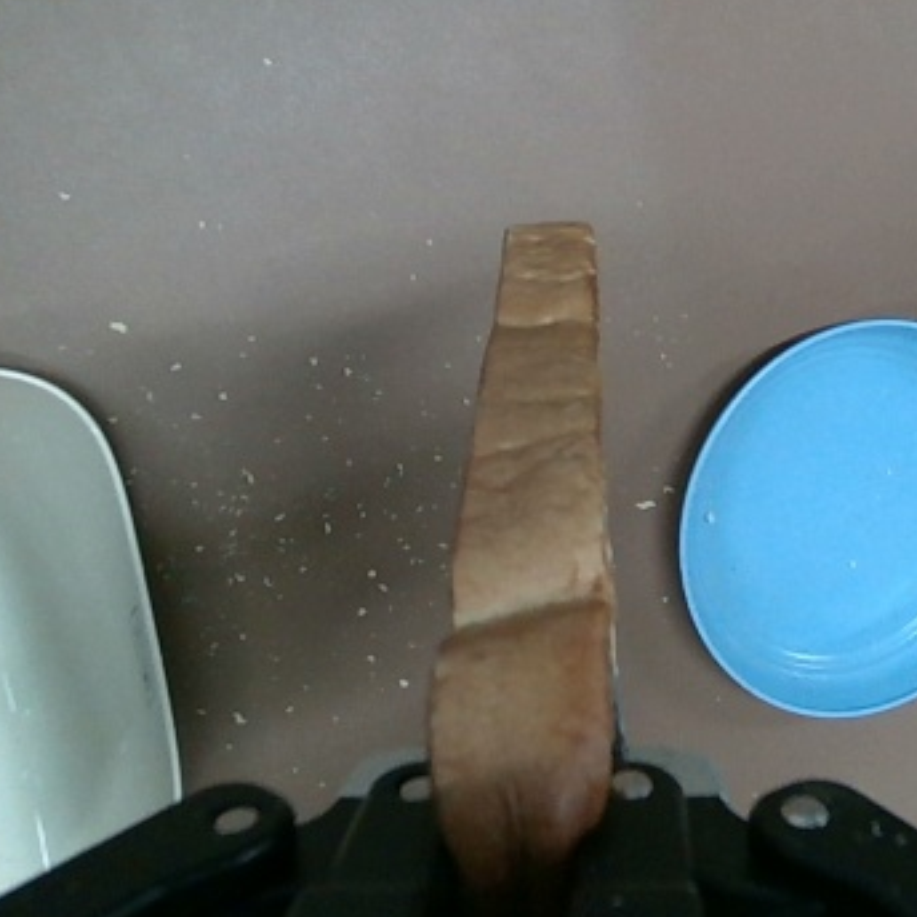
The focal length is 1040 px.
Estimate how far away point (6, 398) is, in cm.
36.5
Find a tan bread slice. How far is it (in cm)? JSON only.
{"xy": [523, 691], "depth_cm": 11.2}
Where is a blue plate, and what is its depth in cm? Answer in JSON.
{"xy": [859, 523], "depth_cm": 51.7}
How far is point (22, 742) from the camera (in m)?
0.27
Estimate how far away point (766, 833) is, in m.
0.11
